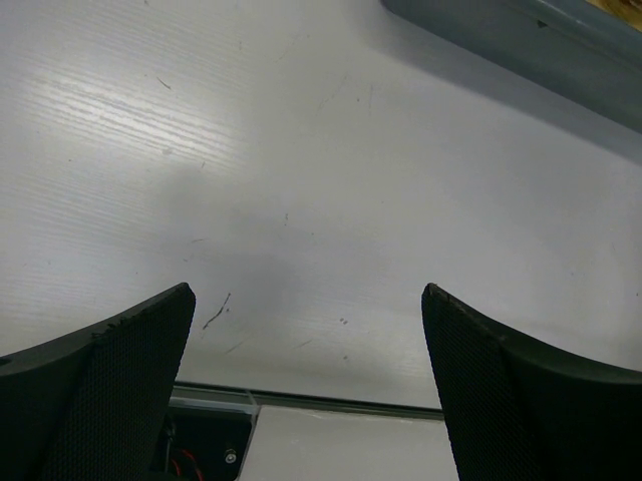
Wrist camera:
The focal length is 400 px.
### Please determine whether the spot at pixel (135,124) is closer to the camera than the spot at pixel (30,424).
Nope

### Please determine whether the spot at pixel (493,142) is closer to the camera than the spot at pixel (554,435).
Nope

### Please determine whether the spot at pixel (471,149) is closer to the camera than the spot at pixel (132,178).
Nope

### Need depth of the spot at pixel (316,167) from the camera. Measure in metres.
About 0.358 metres

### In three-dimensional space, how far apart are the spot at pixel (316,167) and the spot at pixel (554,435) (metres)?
About 0.314 metres

